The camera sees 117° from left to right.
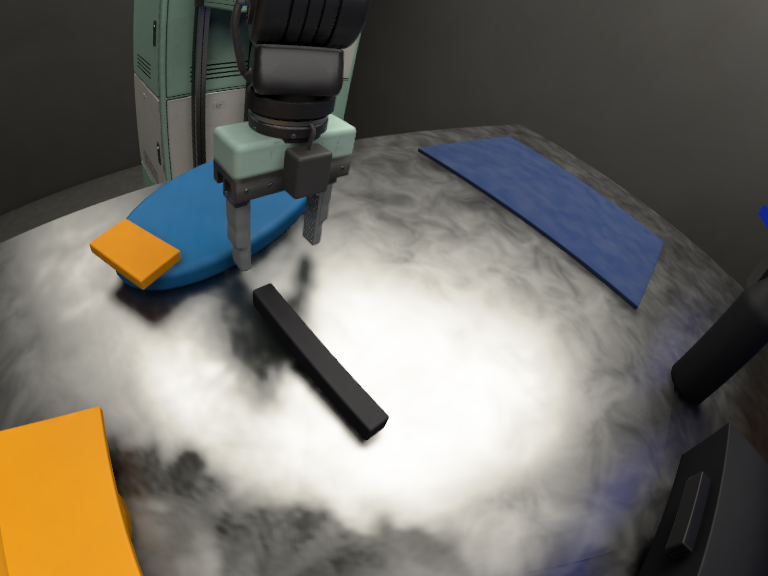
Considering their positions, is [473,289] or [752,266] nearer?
[473,289]

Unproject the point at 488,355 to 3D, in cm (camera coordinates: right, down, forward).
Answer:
(10.1, 6.5, 35.0)

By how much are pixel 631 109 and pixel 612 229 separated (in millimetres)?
1104

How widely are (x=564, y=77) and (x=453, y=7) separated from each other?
0.74 m

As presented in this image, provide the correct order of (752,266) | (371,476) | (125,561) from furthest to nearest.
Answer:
(752,266) → (371,476) → (125,561)

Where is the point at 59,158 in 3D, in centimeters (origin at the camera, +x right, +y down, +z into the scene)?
(-176.5, -70.5, 143.1)

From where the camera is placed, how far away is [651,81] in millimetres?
1132

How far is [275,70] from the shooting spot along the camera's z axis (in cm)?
21.8

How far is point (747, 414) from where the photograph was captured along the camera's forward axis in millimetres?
363

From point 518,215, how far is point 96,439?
0.59 metres

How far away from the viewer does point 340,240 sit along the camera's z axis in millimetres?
425

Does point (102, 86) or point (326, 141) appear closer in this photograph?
point (326, 141)

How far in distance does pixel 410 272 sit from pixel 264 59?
26.5cm

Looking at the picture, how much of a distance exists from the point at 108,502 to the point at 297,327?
19.6 cm

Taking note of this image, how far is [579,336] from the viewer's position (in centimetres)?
39.9

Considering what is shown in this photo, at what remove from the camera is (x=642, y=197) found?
137.2 cm

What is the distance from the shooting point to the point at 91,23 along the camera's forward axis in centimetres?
111.6

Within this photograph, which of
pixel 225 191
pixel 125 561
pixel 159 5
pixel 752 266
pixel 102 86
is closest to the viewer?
pixel 125 561

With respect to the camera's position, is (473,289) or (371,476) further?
(473,289)

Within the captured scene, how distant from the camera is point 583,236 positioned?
1.853ft

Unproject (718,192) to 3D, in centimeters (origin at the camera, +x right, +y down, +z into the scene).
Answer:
(138.6, -39.6, 109.4)

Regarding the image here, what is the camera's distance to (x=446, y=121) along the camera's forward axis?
78.30 inches

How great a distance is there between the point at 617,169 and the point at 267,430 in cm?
174.3
